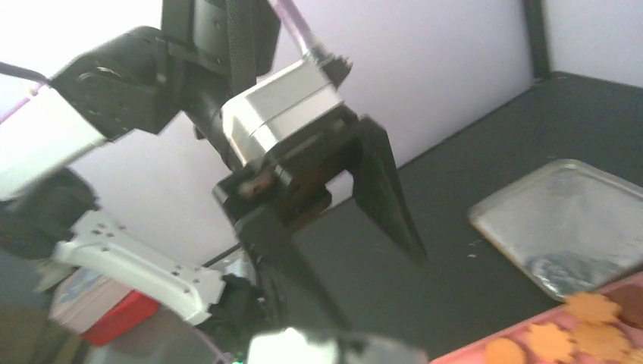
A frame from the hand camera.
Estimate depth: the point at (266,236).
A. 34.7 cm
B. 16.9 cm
B.
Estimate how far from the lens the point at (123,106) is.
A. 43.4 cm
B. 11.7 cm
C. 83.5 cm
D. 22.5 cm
D.
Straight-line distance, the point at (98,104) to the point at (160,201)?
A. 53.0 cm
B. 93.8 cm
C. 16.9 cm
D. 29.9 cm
A.
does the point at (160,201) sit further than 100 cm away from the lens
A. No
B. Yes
A.
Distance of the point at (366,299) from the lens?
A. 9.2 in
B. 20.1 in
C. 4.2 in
B.
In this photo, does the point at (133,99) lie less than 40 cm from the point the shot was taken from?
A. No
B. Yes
B.
